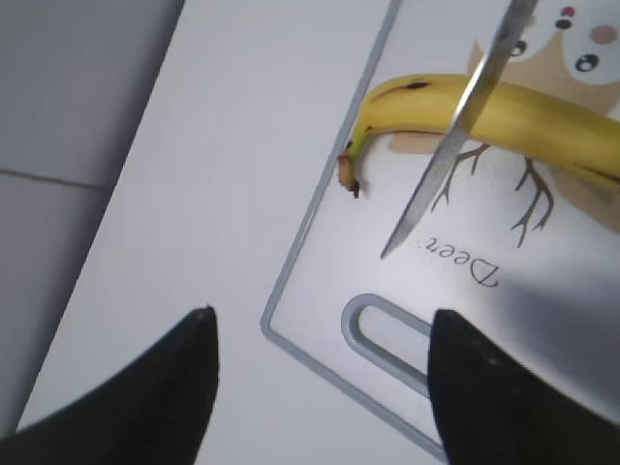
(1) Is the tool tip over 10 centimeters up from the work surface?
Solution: Yep.
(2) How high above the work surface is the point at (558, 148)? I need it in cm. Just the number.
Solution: 3.4
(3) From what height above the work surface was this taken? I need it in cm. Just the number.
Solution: 30.3
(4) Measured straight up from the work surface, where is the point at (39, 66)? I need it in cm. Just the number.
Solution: 7.4
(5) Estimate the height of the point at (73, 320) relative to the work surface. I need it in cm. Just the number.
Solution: 0.0
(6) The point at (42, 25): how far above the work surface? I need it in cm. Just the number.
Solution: 8.2
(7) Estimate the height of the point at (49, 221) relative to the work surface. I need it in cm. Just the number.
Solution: 2.6
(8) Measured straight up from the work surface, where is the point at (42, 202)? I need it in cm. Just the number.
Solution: 3.9
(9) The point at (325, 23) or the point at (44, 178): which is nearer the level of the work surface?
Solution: point at (325, 23)
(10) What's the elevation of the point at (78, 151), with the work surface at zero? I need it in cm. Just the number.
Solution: 2.1
